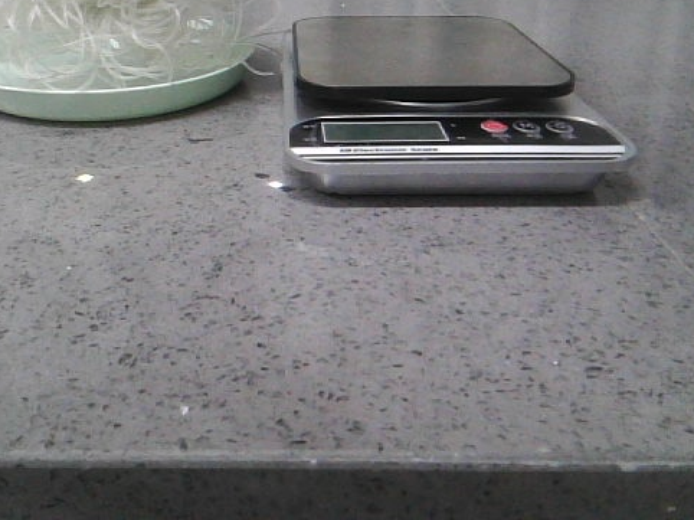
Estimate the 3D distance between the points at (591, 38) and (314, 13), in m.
0.342
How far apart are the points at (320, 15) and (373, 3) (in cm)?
10.4
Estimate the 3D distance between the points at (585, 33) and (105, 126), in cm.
66.5
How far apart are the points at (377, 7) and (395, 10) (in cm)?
2.4
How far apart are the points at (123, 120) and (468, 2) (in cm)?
55.2
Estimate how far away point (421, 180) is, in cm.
29.4
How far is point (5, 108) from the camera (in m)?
0.382
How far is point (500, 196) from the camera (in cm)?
29.9
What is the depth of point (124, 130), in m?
0.378
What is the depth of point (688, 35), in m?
0.779
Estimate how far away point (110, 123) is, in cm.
37.7
